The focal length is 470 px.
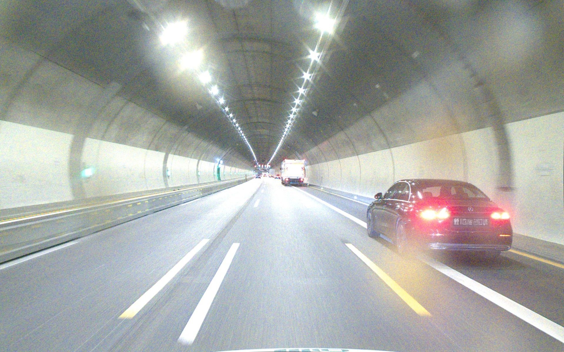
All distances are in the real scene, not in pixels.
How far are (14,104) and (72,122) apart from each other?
205 inches

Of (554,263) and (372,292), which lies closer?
(372,292)

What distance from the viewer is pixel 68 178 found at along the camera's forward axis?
2276 cm

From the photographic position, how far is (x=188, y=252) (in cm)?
918

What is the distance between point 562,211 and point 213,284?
29.6 feet

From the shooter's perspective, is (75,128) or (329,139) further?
(329,139)

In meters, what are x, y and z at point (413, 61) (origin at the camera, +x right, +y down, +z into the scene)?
(4.61, -3.88, 17.23)

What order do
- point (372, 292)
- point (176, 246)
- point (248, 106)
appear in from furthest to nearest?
point (248, 106) → point (176, 246) → point (372, 292)

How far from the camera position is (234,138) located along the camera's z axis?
77.8m

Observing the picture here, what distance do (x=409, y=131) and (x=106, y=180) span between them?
57.5 feet

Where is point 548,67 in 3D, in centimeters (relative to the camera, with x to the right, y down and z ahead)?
(604, -232, 1092)

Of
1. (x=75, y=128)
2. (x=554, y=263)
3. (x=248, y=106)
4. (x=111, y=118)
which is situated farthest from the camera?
(x=248, y=106)

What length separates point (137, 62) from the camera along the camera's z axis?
22970 millimetres

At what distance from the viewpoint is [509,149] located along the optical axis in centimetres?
1386

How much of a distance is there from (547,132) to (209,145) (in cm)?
5496

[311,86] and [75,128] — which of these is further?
[311,86]

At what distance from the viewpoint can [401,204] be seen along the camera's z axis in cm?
942

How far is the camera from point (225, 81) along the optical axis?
3480 cm

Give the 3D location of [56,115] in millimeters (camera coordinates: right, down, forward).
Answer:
(-9913, -2368, 20456)

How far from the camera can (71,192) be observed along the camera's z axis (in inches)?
906

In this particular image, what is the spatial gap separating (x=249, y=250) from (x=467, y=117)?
10.1m

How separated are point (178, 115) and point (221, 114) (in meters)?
11.3

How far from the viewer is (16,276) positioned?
23.0ft
